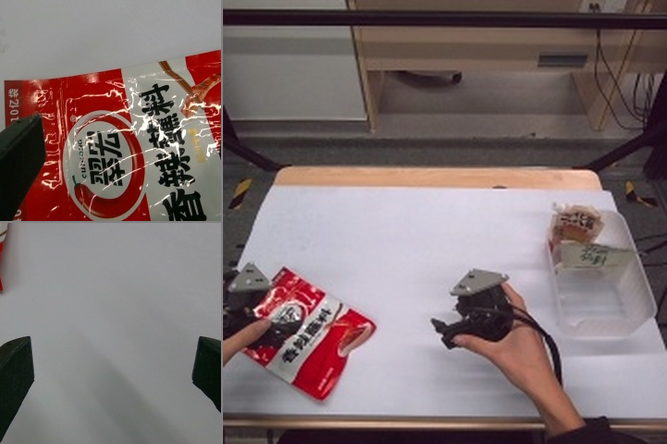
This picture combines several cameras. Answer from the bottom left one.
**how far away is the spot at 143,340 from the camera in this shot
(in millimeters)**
Around 176 mm.

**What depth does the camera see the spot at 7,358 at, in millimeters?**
Roughly 72 mm.

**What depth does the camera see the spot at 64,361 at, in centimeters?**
It's about 15.8 cm away.

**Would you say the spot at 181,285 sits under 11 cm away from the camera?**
No

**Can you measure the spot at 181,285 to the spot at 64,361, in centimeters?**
It's about 14.5 cm.

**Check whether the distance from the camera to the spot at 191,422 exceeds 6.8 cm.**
Yes

